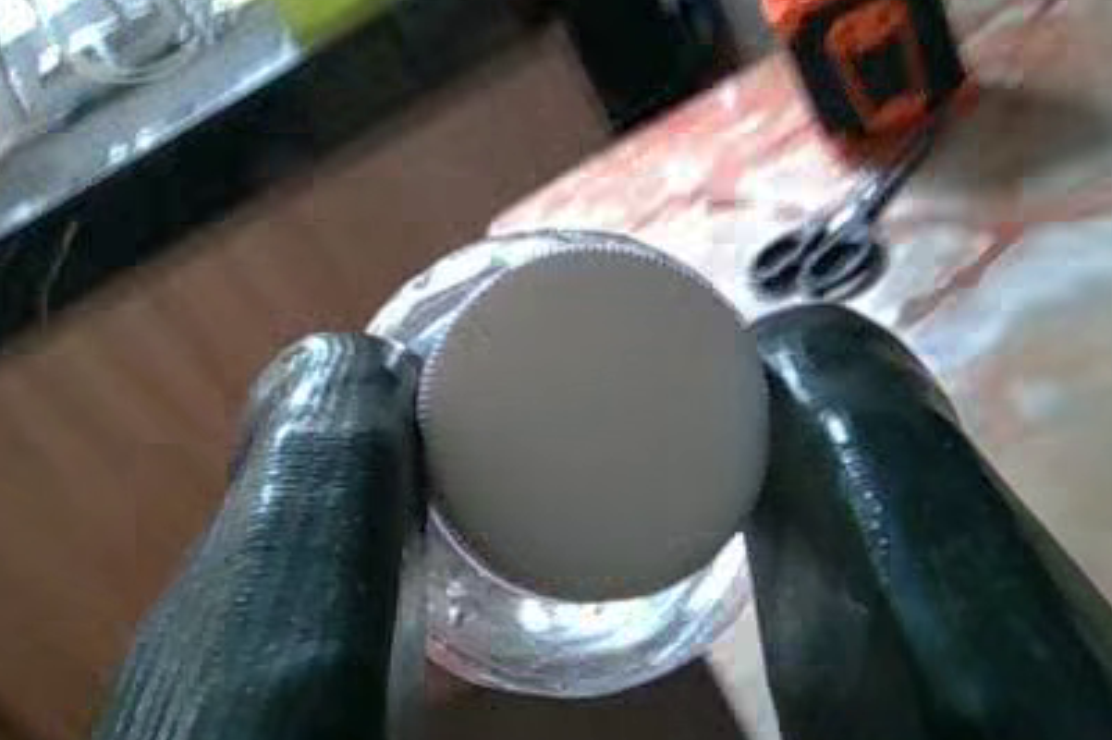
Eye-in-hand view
Q: Does the white cap measure less than 51 mm from side to side? (Y/N)
A: Y
Q: Along the viewing direction, how far away is the white cap? Use millimetres. Roughly is fine. Use a full sentence.
A: The camera sees the white cap at a depth of 90 mm.
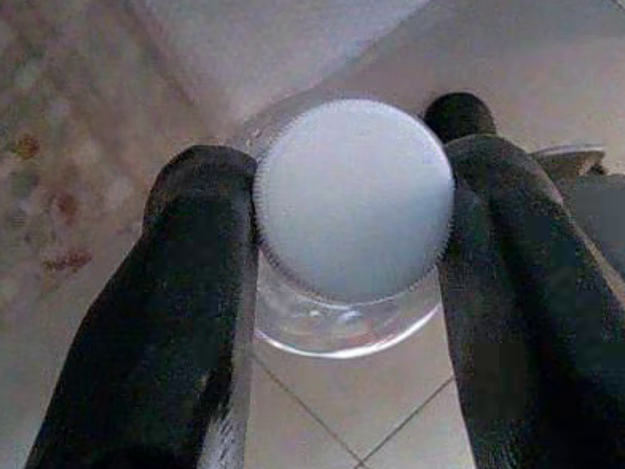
Q: Does the white ribbed cap measure less than 50 mm from side to side? (Y/N)
A: Y
Q: Along the viewing direction, how far away is the white ribbed cap? Use millimetres. Roughly is fine. Use a full sentence.
A: The camera sees the white ribbed cap at a depth of 87 mm.
